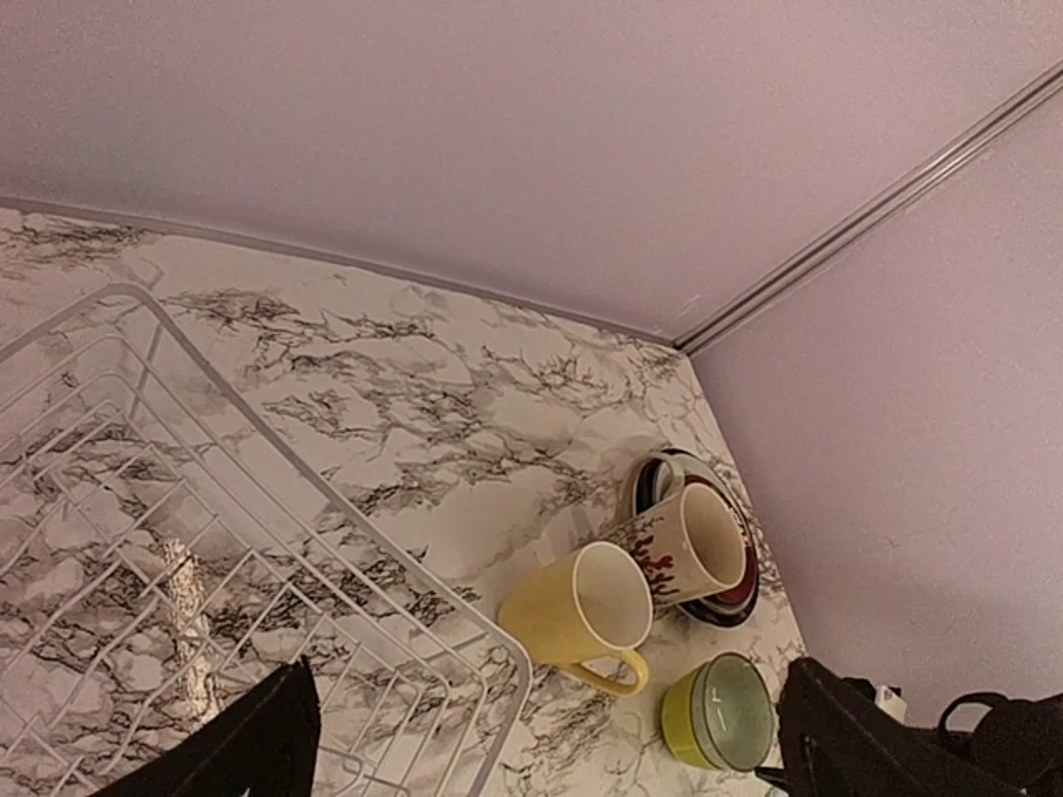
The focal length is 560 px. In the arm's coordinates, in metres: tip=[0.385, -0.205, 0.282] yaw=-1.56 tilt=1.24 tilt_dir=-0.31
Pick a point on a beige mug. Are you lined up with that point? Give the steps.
Beige mug: at (688, 547)
Where the gripper would land, going straight down: (236, 732)
Error right in the picture: about 0.260 m
Error up in the picture: about 0.156 m
Picture right, in the arm's axes = (cos(yaw), sin(yaw)) = (cos(-1.56), sin(-1.56)) = (0.011, -1.000)
Picture up, in the arm's axes = (-sin(yaw), cos(yaw)) = (1.000, 0.011)
Move = error right * picture right + error up * picture up = 0.260 * (0.011, -1.000) + 0.156 * (1.000, 0.011) = (0.159, -0.258) m
Target = tip + move = (0.385, -0.205) + (0.159, -0.258) = (0.544, -0.463) m
Length of the move = sqrt(0.159^2 + (-0.258)^2) = 0.303 m
Lined up (within 0.02 m)? 0.303 >= 0.02, so no
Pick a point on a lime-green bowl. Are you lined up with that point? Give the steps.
Lime-green bowl: at (718, 713)
Where the gripper would land, going straight down: (236, 732)
Error right in the picture: about 0.384 m
Error up in the picture: about 0.046 m
Picture right, in the arm's axes = (cos(yaw), sin(yaw)) = (cos(-1.56), sin(-1.56)) = (0.011, -1.000)
Picture up, in the arm's axes = (-sin(yaw), cos(yaw)) = (1.000, 0.011)
Move = error right * picture right + error up * picture up = 0.384 * (0.011, -1.000) + 0.046 * (1.000, 0.011) = (0.050, -0.383) m
Target = tip + move = (0.385, -0.205) + (0.050, -0.383) = (0.435, -0.588) m
Length of the move = sqrt(0.050^2 + (-0.383)^2) = 0.386 m
Lined up (within 0.02 m)? 0.386 >= 0.02, so no
